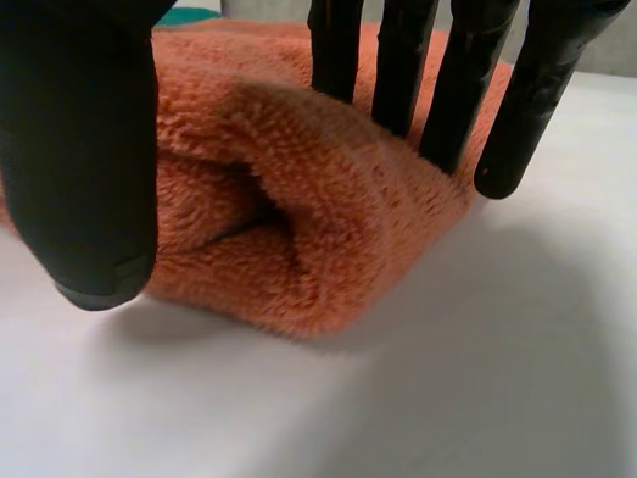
Give me the depth of point (627, 361). Report lengths in m. A rough figure will do. 0.11 metres or so.
Give me the depth of point (333, 307). Report lengths in m. A rough figure will do. 0.11 metres or so.
Give me the depth of point (548, 209). Report lengths in m. A rough figure will do. 0.18 metres or so.
Give me the depth of point (235, 243). Report lengths in m. A rough figure will do. 0.12 metres or so.
Give me the depth of point (241, 476). Report lengths in m. A rough figure will do. 0.09 metres or so.
Give me the depth of point (558, 222). Report lengths in m. A rough figure will do. 0.17 metres or so.
What is the depth value of point (531, 445) (m)? A rough figure will do. 0.09 metres from the camera.
Distance, point (531, 445) to point (558, 222) (m)? A rough figure will do. My estimate is 0.10 metres.
